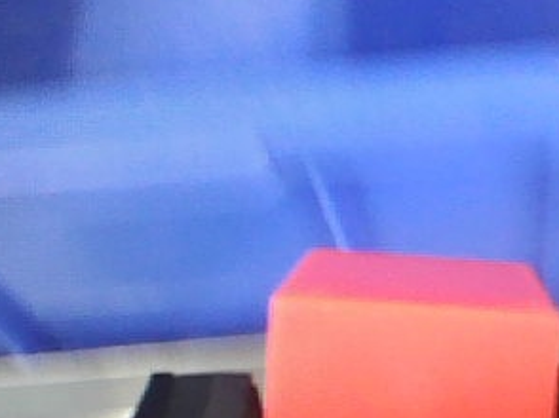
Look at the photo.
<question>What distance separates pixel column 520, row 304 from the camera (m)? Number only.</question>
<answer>0.10</answer>
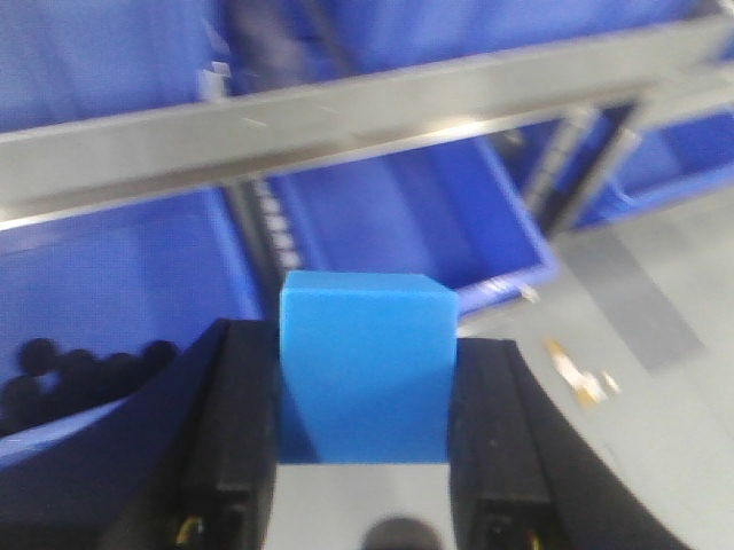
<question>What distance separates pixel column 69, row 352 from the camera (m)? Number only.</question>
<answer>0.77</answer>
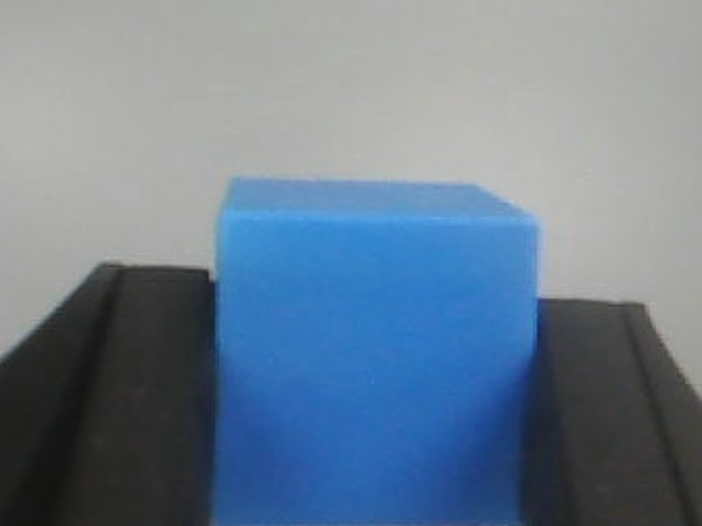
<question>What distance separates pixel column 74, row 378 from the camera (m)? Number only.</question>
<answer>0.09</answer>
